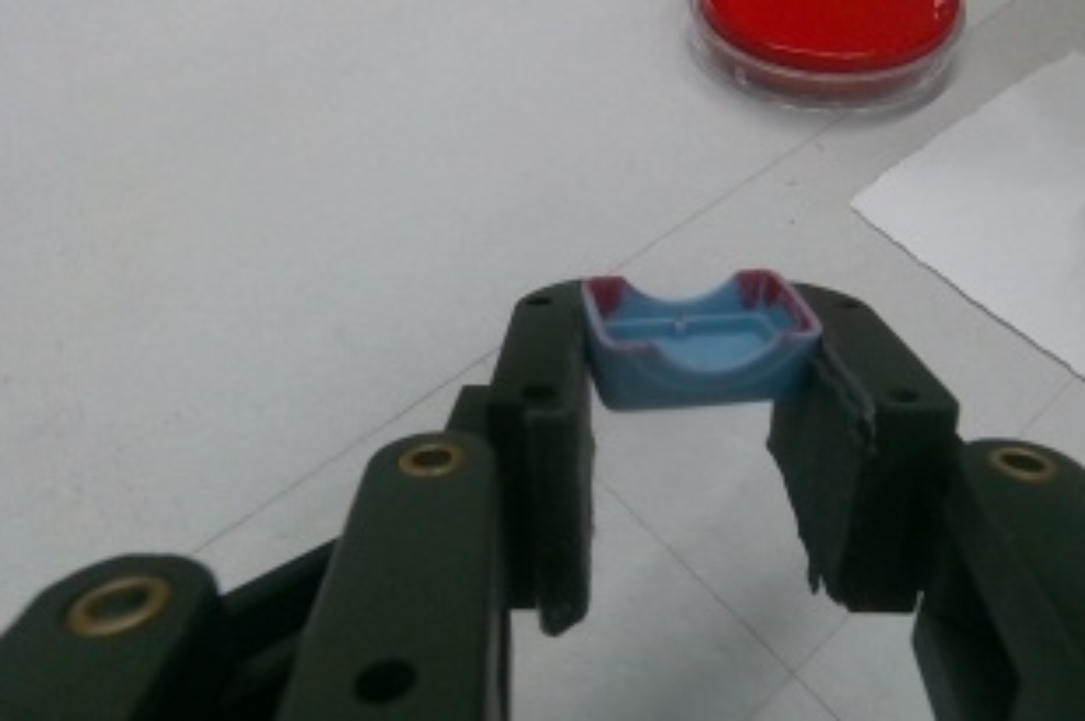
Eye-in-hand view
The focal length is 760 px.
Let me know the depth of the small blue cap located at 698,337. Give it in mm. Just the number.

82

Please estimate the real-world length of the small blue cap located at 698,337, taking its longest visible dimension. Give it in mm. Just the number.

25

